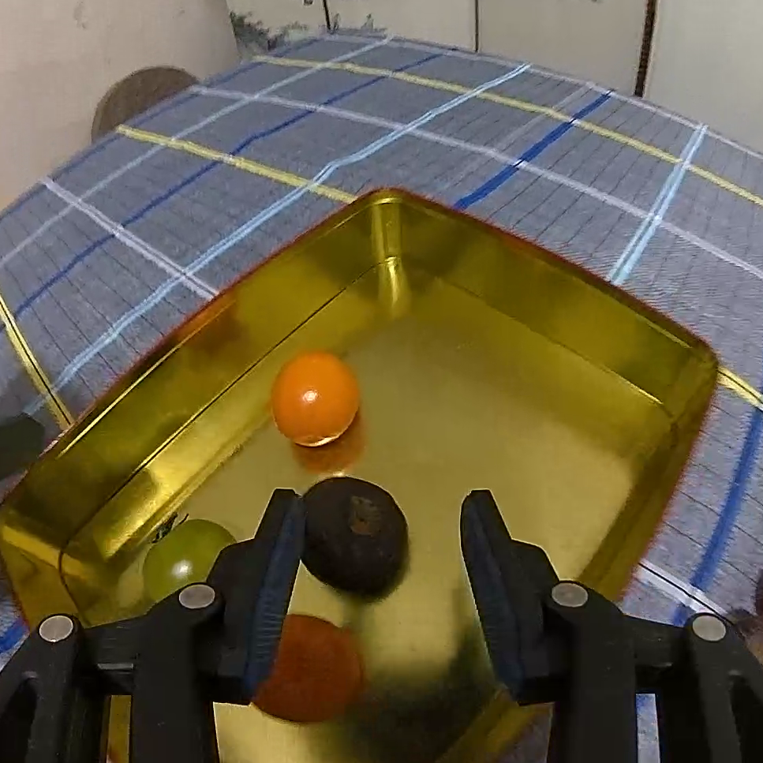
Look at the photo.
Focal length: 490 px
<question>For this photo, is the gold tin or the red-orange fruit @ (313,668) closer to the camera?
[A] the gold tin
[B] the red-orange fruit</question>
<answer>B</answer>
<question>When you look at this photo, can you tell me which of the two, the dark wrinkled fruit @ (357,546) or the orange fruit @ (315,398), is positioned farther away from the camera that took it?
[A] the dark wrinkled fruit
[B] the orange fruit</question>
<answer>B</answer>
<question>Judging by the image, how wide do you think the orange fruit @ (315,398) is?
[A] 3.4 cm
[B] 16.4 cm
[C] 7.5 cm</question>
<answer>A</answer>
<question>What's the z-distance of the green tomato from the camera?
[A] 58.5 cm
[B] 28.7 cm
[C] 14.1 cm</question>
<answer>C</answer>
